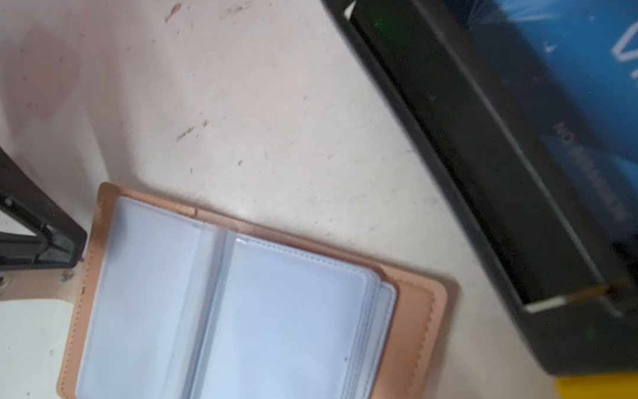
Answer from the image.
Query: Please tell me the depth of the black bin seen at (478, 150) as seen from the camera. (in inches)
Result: around 4.1 inches
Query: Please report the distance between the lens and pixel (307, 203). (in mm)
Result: around 154 millimetres
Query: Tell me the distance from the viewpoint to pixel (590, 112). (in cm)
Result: around 11.4 centimetres
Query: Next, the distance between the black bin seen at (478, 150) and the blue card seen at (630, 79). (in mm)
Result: around 42 millimetres
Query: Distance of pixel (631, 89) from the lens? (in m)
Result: around 0.112 metres
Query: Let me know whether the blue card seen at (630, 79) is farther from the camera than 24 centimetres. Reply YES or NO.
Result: NO
